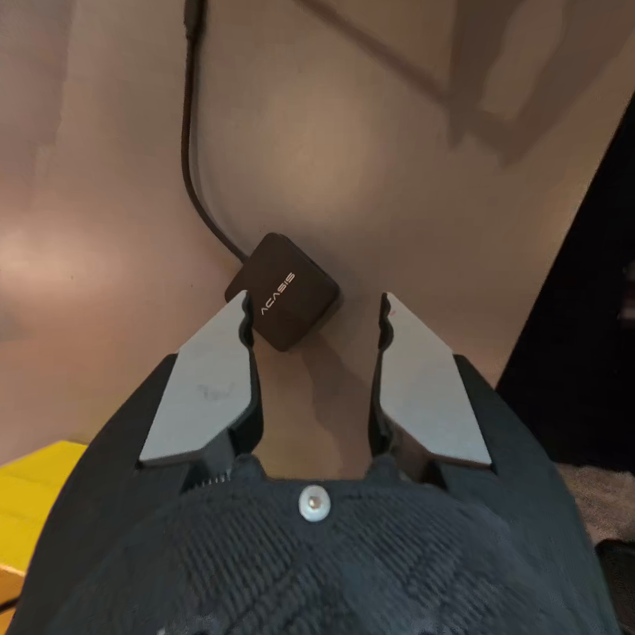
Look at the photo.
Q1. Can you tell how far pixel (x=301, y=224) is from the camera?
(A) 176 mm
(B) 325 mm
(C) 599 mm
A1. (A)

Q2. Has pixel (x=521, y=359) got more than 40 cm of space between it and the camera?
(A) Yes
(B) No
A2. (B)

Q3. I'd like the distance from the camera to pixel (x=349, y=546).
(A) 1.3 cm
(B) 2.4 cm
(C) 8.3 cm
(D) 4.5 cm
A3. (D)

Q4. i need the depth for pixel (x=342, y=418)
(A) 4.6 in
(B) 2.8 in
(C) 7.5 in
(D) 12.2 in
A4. (C)

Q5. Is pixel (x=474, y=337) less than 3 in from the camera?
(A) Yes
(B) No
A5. (B)

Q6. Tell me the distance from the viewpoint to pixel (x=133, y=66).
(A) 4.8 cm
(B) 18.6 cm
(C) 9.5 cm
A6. (B)

